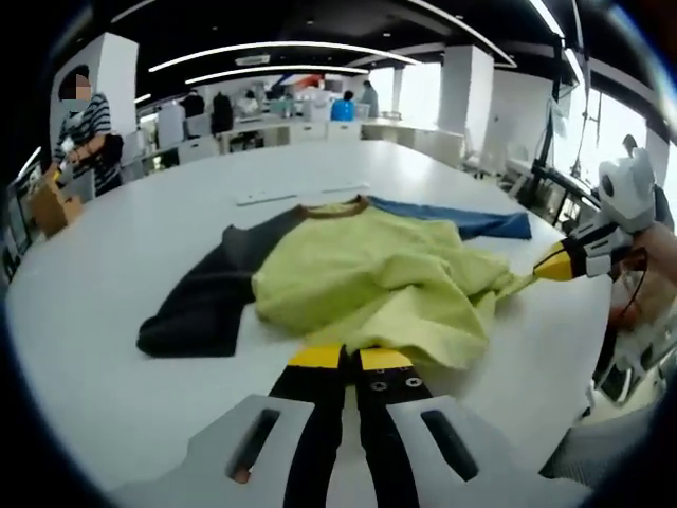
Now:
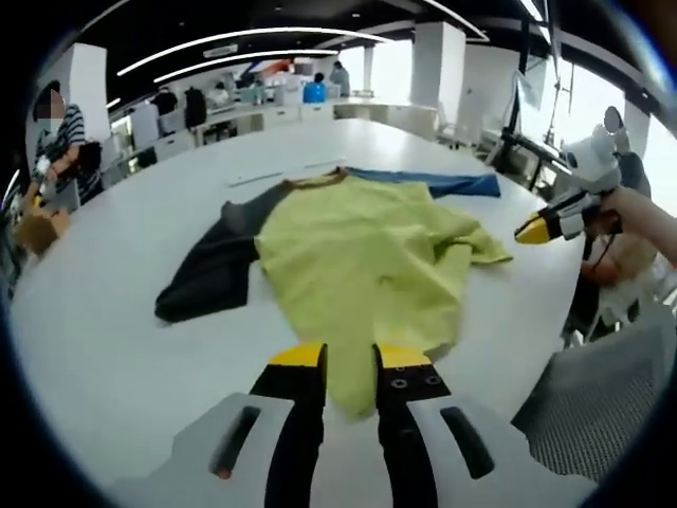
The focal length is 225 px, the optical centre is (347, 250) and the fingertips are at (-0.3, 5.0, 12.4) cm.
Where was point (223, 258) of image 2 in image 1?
[215, 294]
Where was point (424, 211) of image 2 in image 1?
[451, 256]
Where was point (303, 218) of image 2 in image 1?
[312, 255]
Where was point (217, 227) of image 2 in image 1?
[215, 253]
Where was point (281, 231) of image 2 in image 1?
[285, 269]
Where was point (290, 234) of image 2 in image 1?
[293, 275]
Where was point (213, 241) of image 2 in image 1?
[207, 272]
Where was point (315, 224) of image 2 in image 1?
[324, 266]
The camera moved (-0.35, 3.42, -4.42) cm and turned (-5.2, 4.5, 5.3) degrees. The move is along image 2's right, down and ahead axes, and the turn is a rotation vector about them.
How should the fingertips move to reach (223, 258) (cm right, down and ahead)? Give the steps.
Same point in image 1: (215, 294)
Lens distortion: too large to triangulate
Depth: about 24.9 cm
Right of the camera: about -15.4 cm
Down from the camera: about 1.0 cm
Offset = (right, down, depth) - fingertips = (-15.4, 1.0, 24.9) - (-0.3, 5.0, 12.4) = (-15.1, -4.0, 12.5) cm
If I closed now, would that point be between the fingertips? no
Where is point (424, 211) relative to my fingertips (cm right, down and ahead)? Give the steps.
Same point in image 1: (451, 256)
Lens distortion: too large to triangulate
Depth: about 33.5 cm
Right of the camera: about 12.1 cm
Down from the camera: about -6.2 cm
Offset = (right, down, depth) - fingertips = (12.1, -6.2, 33.5) - (-0.3, 5.0, 12.4) = (12.4, -11.2, 21.1) cm
If I closed now, would that point be between the fingertips? no
